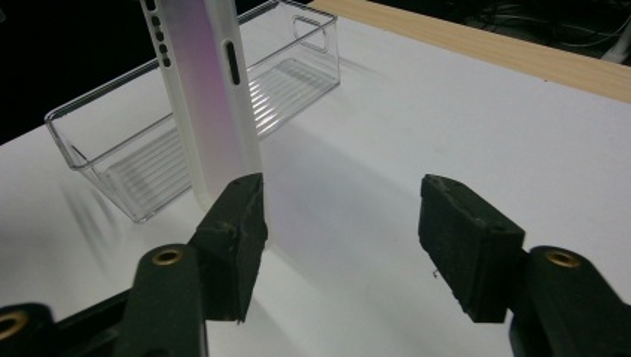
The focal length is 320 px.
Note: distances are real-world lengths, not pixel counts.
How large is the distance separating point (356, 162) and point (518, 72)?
20.3 cm

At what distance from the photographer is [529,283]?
6.5cm

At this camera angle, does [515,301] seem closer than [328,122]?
Yes

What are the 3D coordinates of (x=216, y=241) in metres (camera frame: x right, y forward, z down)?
(-0.022, 0.071, 0.014)

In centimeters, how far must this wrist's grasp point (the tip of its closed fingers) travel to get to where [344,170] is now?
16.6

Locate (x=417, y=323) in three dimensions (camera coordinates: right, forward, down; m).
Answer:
(0.061, 0.192, 0.087)

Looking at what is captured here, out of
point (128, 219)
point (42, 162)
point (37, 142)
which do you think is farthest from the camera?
point (37, 142)

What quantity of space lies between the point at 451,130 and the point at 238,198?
253mm

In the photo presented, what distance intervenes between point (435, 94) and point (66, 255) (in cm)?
36.2

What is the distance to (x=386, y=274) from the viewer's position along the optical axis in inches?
8.41

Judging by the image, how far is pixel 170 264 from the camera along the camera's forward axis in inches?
2.58

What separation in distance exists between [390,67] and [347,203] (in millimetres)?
192

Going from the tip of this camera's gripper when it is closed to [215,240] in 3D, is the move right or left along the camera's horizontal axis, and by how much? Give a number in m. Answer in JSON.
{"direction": "left", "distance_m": 0.031}

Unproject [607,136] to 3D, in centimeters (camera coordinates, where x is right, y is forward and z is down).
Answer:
(23.6, 25.9, -3.4)

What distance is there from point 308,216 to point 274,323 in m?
0.08

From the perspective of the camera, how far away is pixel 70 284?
0.799ft

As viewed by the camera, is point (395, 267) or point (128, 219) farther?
point (128, 219)

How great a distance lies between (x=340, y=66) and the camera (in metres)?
0.38

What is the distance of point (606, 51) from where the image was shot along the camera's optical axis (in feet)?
4.22

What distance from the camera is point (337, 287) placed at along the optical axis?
0.21 meters

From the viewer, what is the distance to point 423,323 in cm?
19.1

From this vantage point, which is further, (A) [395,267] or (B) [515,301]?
(A) [395,267]

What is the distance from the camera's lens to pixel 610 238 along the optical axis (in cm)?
20.7

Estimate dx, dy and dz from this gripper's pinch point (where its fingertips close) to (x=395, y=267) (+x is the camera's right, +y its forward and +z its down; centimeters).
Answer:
(4.5, 10.4, 5.3)

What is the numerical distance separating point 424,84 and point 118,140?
334 mm

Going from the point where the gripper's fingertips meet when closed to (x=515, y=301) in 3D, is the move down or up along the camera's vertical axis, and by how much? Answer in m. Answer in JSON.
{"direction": "down", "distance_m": 0.020}

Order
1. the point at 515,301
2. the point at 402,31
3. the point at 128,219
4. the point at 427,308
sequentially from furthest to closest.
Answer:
the point at 402,31 > the point at 128,219 > the point at 427,308 > the point at 515,301
